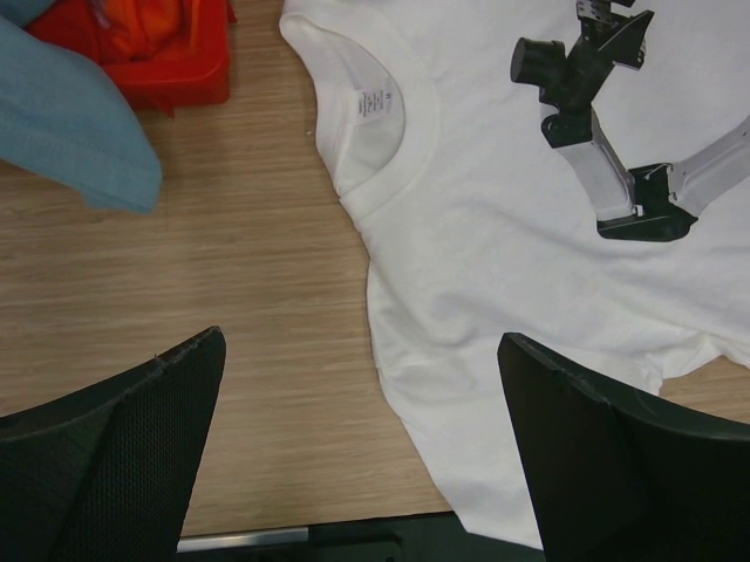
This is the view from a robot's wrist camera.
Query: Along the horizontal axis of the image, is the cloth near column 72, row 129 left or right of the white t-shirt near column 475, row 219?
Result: left
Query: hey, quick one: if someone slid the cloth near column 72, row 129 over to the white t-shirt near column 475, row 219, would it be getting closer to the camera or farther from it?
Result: farther
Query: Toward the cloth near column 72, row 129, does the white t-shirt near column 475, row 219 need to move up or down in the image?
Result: up
